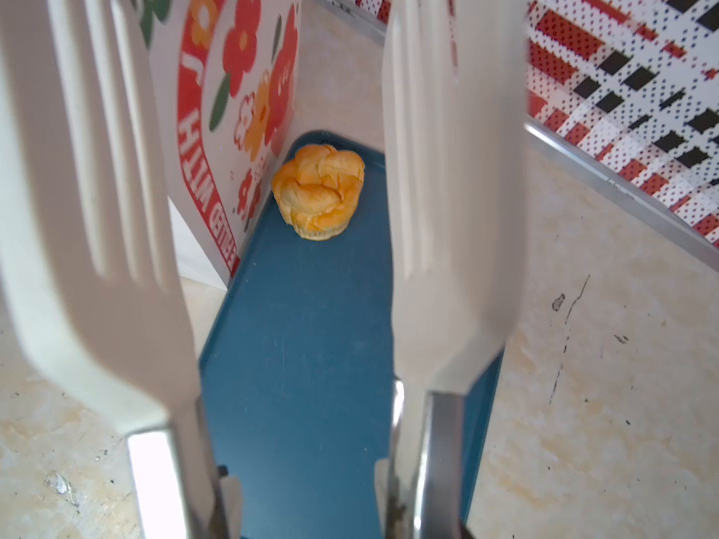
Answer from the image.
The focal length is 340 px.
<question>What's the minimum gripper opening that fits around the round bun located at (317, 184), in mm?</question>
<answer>82 mm</answer>
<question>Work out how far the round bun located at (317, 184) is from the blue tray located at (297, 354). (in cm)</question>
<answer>14.9 cm</answer>
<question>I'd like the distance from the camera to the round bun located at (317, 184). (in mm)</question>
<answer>312 mm</answer>
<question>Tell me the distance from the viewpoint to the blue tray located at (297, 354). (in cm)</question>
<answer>32.2 cm</answer>
